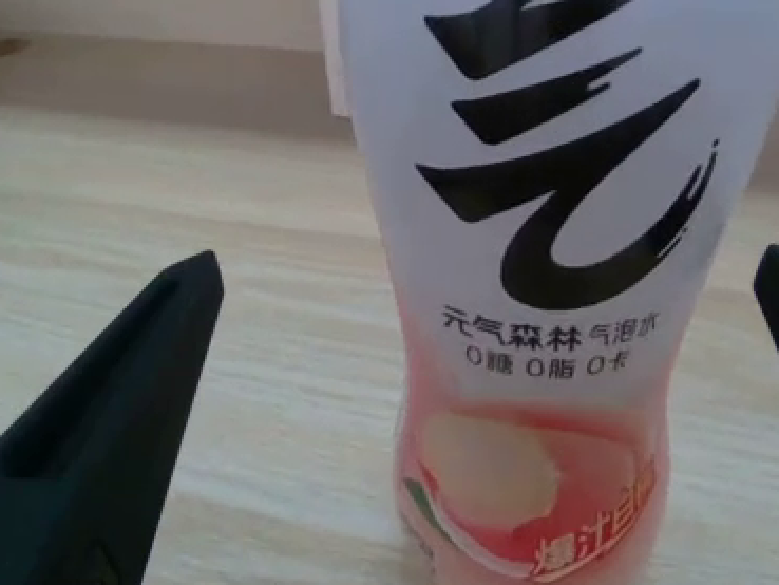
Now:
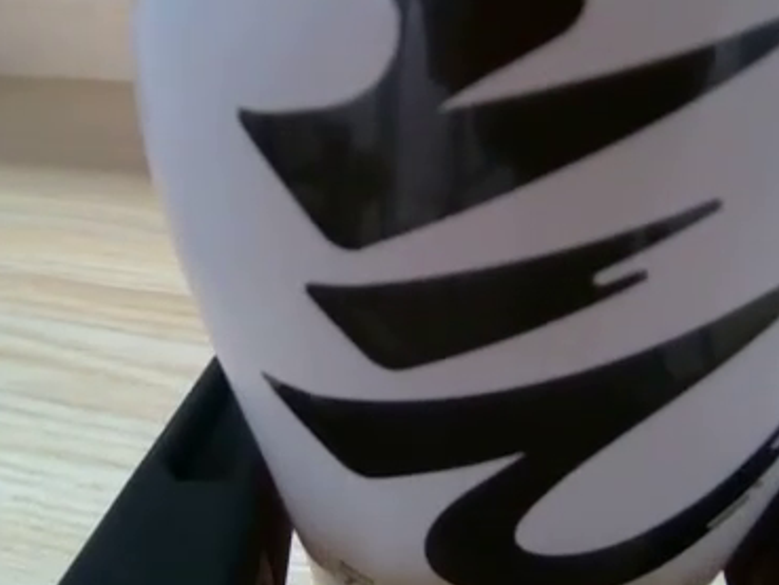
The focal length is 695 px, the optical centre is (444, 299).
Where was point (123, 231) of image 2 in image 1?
[191, 170]
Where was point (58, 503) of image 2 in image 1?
hidden
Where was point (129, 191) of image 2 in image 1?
[194, 137]
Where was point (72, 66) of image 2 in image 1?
[135, 28]
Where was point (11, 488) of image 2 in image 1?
hidden
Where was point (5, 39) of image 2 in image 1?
[74, 1]
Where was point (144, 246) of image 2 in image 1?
[211, 183]
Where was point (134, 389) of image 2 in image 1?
hidden
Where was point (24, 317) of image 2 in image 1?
[112, 238]
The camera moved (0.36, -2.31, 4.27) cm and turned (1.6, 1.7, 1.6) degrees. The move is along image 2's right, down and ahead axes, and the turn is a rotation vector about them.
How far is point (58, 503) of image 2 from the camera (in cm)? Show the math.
Match in image 1: hidden, so can't triangulate
Depth by eye ≈ 20.5 cm
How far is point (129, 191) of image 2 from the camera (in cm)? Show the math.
Match in image 1: (194, 137)
Lens distortion: small
Corrected for the turn = (194, 137) rotated by (-1.6, -1.7, -1.6) degrees = (168, 163)
Parallax in x = 168 − 129 = 39 px
Pixels from centre = 168 − 444 = -276 px
Depth = (focal length × move right − pixels from centre × move ahead) ÷ parallax = (695 × 0.36 − (-276) × 4.27) ÷ 39 = (250.2 − (-1178.52)) ÷ 39 = 1428.72 ÷ 39 = 36.6 cm
